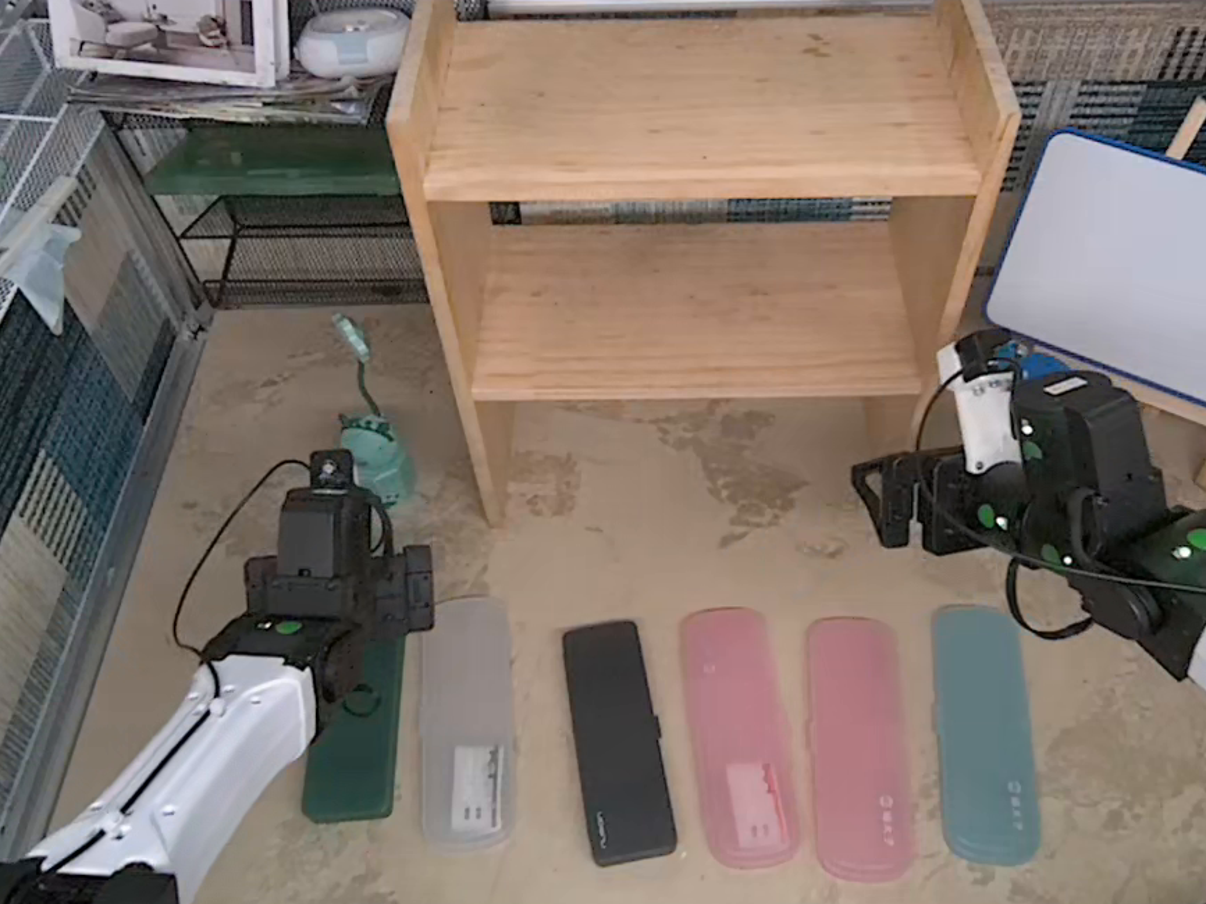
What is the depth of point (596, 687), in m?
0.912
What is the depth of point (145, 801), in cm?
48.6
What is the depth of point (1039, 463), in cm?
61.0
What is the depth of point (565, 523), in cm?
104.8
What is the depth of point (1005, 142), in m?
0.675
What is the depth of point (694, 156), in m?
0.716
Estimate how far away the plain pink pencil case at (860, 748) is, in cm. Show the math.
Real size ≈ 23.0 cm
Edges: (852, 611), (869, 884)
Apparent size = √((869 - 852)² + (884 - 611)²) = 274 px
Focal length ≈ 1060 px
Distance from the camera = focal length × real size / apparent size = 1060 × 23.0 / 274 = 89.0 cm
